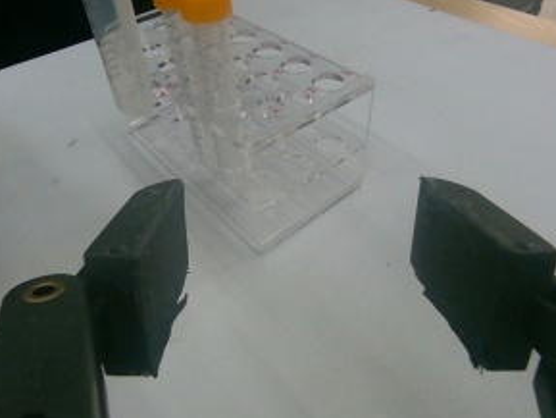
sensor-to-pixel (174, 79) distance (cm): 21.7
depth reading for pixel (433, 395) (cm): 17.2
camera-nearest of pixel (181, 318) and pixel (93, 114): pixel (181, 318)
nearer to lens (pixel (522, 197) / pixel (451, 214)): pixel (451, 214)
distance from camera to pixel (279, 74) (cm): 22.0
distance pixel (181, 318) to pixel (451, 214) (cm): 14.9
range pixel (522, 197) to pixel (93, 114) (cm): 30.4
